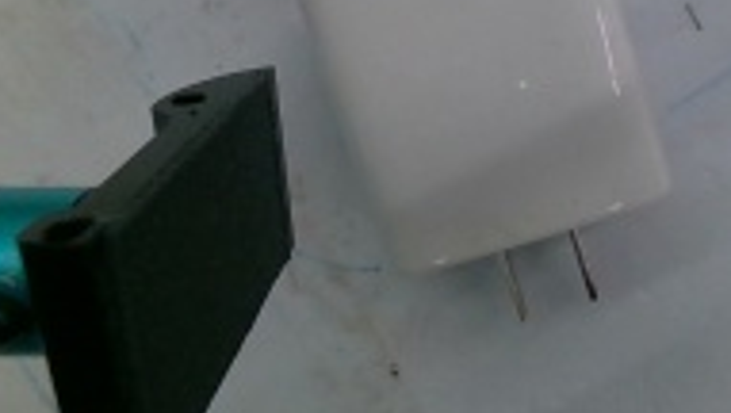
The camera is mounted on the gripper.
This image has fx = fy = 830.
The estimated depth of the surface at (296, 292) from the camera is 162 mm.
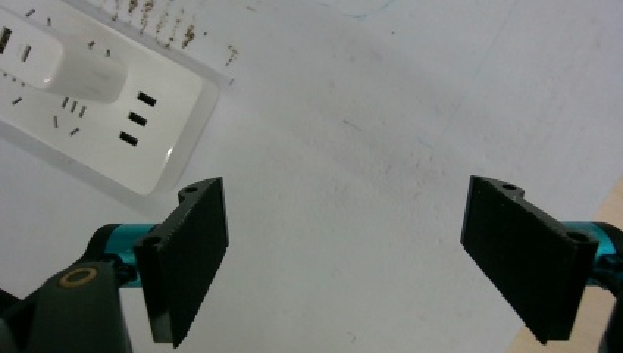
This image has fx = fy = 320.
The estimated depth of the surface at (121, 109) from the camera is 200 mm.
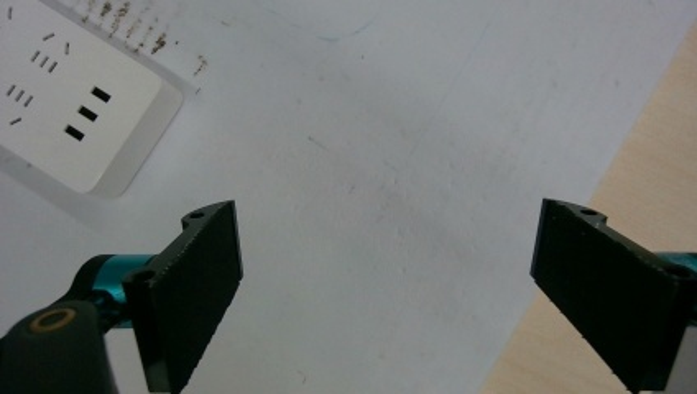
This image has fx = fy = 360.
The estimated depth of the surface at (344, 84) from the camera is 247 mm.
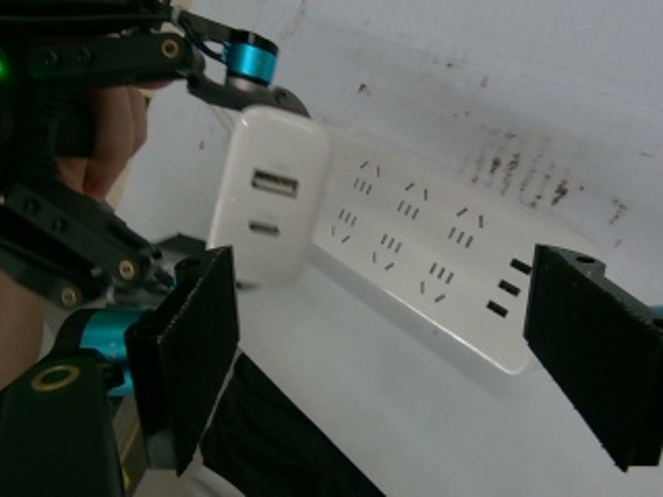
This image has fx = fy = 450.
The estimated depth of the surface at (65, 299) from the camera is 148 mm.
